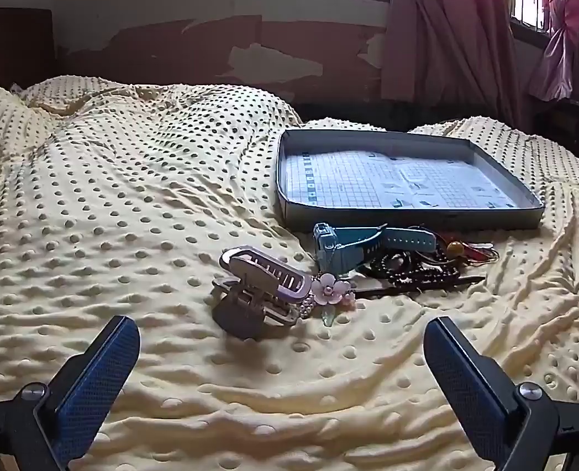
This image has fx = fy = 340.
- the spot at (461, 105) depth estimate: 1.227 metres.
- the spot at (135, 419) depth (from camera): 0.133 metres.
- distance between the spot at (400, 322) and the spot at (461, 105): 1.335 metres.
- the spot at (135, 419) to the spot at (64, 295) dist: 0.107 metres.
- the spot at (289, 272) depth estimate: 0.235 metres.
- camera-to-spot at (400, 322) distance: 0.225 metres.
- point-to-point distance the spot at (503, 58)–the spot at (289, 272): 1.349 metres.
